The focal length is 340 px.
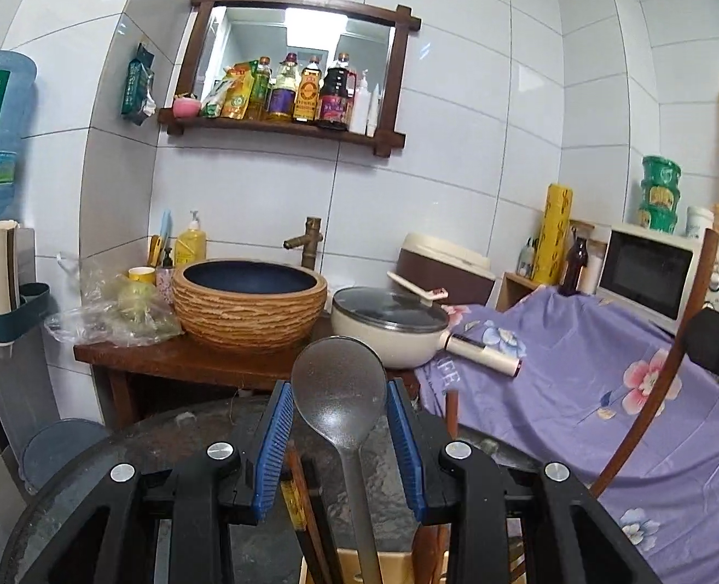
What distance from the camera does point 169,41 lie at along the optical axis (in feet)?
2.262

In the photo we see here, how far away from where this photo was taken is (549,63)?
3.295 feet

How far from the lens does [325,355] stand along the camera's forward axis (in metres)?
0.134

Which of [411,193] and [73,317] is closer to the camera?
[73,317]

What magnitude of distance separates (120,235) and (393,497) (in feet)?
2.945

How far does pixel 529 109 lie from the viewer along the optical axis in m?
1.052

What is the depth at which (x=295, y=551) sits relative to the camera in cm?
27.8

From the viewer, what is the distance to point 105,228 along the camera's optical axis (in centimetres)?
65.7

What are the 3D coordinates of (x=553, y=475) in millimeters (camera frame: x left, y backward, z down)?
(-48, -63, 44)

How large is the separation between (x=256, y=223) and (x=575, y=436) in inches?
40.95

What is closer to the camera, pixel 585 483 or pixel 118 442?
pixel 118 442

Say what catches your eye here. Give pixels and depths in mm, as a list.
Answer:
- grey translucent spoon [338,377]: 129 mm
- cream lidded pot [386,327]: 684 mm
- woven basin [248,305]: 630 mm
- purple flowered cloth [615,425]: 541 mm

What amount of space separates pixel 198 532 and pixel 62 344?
88.8cm

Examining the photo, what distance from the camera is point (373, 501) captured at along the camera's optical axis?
0.373 metres

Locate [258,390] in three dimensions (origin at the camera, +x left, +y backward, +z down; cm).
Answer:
(20.1, -63.1, 19.8)

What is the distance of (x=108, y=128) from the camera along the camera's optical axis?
1.822ft

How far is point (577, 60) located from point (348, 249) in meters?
1.289

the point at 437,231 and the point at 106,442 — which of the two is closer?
the point at 106,442
